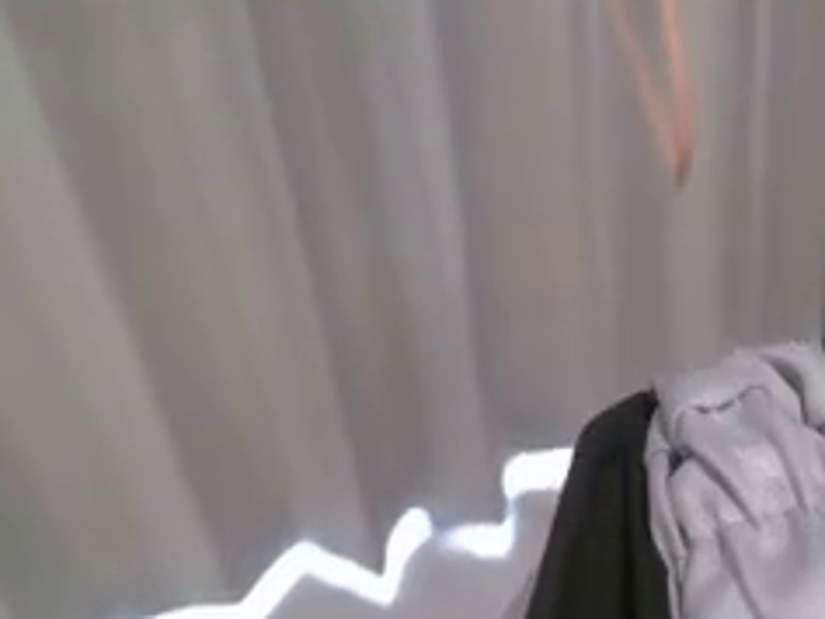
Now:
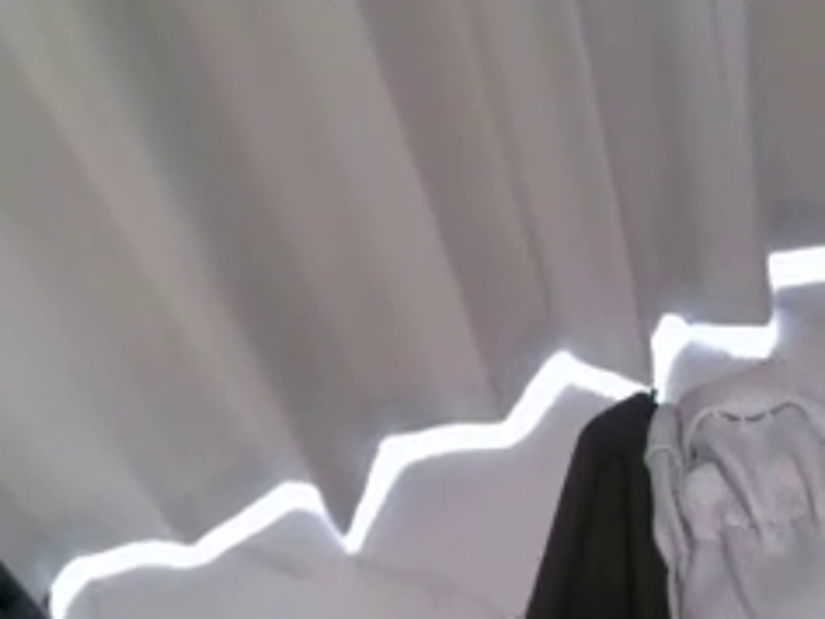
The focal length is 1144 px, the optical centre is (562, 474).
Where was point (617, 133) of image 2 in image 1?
[353, 348]
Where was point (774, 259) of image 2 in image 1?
[513, 462]
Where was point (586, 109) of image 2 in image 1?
[321, 327]
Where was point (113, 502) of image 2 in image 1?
out of view
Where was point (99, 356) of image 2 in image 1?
out of view
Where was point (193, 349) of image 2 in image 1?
out of view
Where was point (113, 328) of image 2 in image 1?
out of view
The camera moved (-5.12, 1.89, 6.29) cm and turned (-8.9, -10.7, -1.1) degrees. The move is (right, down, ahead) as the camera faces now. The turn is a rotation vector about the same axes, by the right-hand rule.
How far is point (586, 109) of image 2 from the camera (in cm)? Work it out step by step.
In image 1: (321, 327)
Lens distortion: small
Corrected for the turn = (321, 327) rotated by (8.9, 10.7, 1.1) degrees = (539, 143)
Parallax in x = 539 − 586 = -47 px
Pixels from centre = 539 − 562 = -23 px
Depth = (focal length × move right − pixels from centre × move ahead) / parallax = (1144 × (-5.12) − (-23) × 6.29) / (-47) = (-5857.28 − (-144.67)) / (-47) = -5712.61 / (-47) = 121.5 cm
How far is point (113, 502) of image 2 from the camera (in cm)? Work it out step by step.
In image 1: out of view, so can't triangulate
Depth by eye ≈ 135.8 cm
